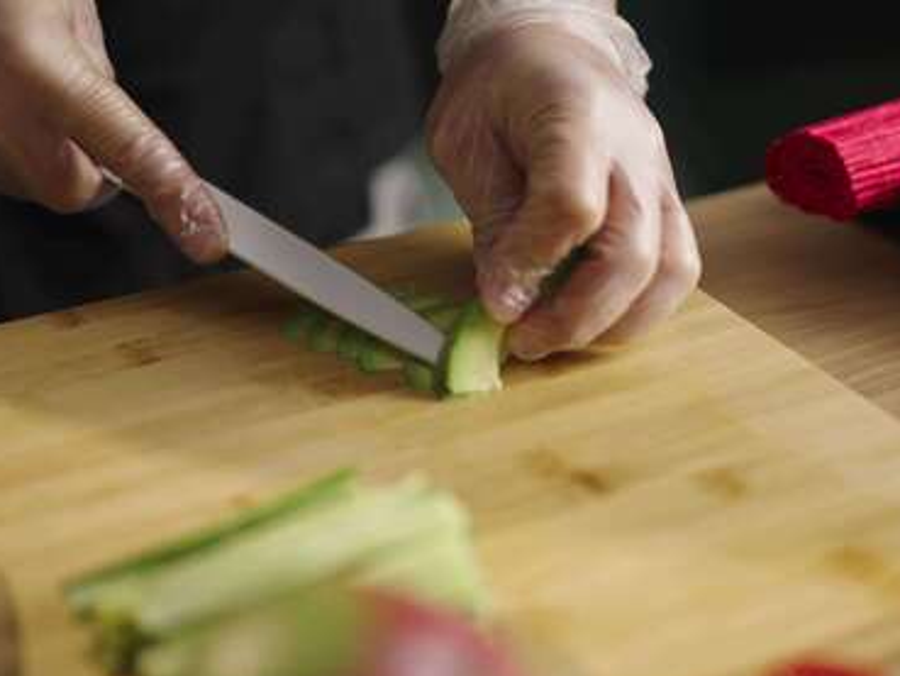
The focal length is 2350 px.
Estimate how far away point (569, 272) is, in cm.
77.9
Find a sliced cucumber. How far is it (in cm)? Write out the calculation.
Position in the image: (281, 562)
Endpoints: (76, 611), (467, 523)
Size in pixels = √((467 − 76)² + (611 − 523)²) = 401 px
Physical size ≈ 10.9 cm
Depth = focal length × physical size ÷ size in pixels = 2350 × 10.9 ÷ 401 = 63.9 cm
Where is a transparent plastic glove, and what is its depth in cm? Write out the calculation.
Position in the image: (562, 189)
Endpoints: (498, 30), (623, 340)
Size in pixels = √((623 − 498)² + (340 − 30)²) = 334 px
Physical size ≈ 11.0 cm
Depth = focal length × physical size ÷ size in pixels = 2350 × 11.0 ÷ 334 = 77.4 cm
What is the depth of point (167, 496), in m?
0.71
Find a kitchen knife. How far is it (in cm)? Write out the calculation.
Position in the image: (325, 279)
Endpoints: (208, 186), (440, 352)
Size in pixels = √((440 − 208)² + (352 − 186)²) = 285 px
Physical size ≈ 9.5 cm
Depth = focal length × physical size ÷ size in pixels = 2350 × 9.5 ÷ 285 = 78.3 cm
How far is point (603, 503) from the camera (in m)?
0.70
